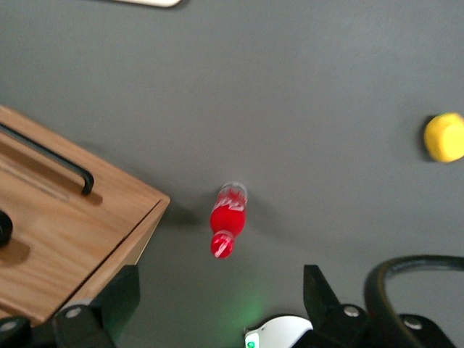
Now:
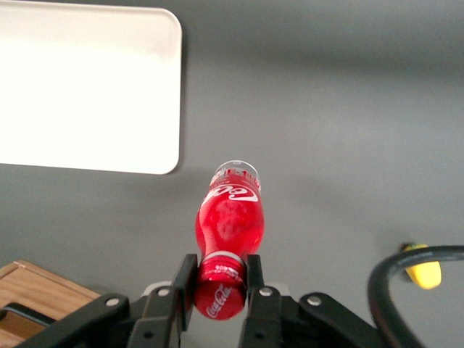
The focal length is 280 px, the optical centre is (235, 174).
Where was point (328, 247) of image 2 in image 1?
[346, 114]
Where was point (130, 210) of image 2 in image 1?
[129, 53]
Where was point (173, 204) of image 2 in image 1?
[178, 49]
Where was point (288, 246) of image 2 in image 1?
[302, 110]
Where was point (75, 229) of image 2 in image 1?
[65, 73]
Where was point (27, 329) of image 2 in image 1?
[8, 151]
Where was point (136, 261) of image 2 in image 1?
[132, 116]
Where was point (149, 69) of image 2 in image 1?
out of view
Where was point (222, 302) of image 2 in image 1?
moved
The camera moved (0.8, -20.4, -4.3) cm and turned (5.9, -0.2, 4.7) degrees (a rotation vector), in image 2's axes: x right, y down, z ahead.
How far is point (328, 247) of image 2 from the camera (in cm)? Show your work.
Same point in image 1: (346, 114)
Lens distortion: small
Without the rotation = (346, 114) rotated by (-5.9, 0.2, -4.7) degrees = (341, 135)
Shift in y = 135 − 247 = -112 px
Pixels from centre = 135 − 174 = -39 px
Depth = (focal length × move down − pixels from centre × move ahead) ÷ shift = (280 × (-20.4) − (-39) × (-4.3)) ÷ (-112) = (-5712 − 167.7) ÷ (-112) = -5879.7 ÷ (-112) = 52.5 cm
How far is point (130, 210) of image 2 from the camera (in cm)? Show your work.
Same point in image 1: (129, 53)
Lens distortion: small
Without the rotation = (129, 53) rotated by (-5.9, 0.2, -4.7) degrees = (126, 95)
Shift in y = 95 − 210 = -115 px
Pixels from centre = 95 − 174 = -79 px
Depth = (focal length × move down − pixels from centre × move ahead) ÷ shift = (280 × (-20.4) − (-79) × (-4.3)) ÷ (-115) = (-5712 − 339.7) ÷ (-115) = -6051.7 ÷ (-115) = 52.6 cm
